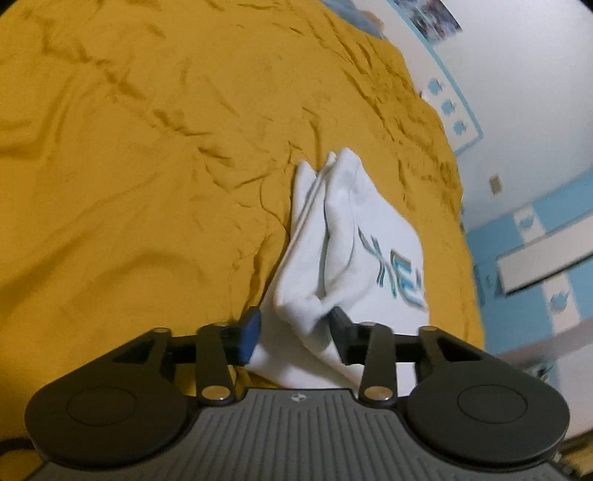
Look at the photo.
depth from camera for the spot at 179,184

17.0 cm

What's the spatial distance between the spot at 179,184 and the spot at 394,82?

139.0 cm

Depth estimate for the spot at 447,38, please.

123.9 cm

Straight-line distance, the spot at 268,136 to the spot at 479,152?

216.6 cm

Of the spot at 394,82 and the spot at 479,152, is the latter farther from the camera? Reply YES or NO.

YES

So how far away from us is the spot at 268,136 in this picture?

28.2 cm

